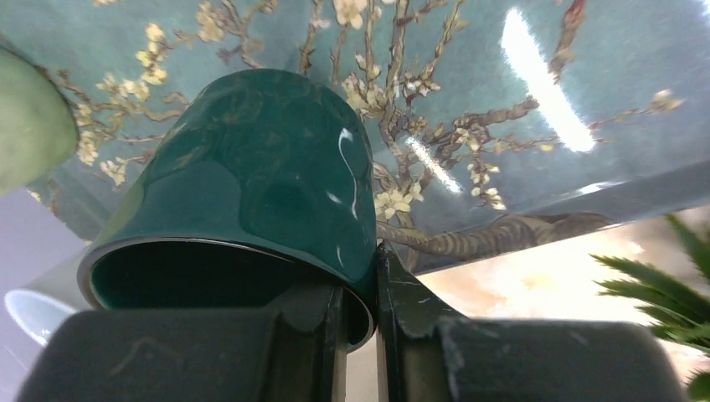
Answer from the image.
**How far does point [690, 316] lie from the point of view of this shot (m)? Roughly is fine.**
0.15 m

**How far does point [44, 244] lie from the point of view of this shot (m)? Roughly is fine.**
0.32 m

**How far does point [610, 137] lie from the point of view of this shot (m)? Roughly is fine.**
0.16 m

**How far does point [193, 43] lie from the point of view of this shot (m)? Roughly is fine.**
0.19 m

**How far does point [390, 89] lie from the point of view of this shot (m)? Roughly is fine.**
0.17 m

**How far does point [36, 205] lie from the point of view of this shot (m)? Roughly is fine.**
0.32 m

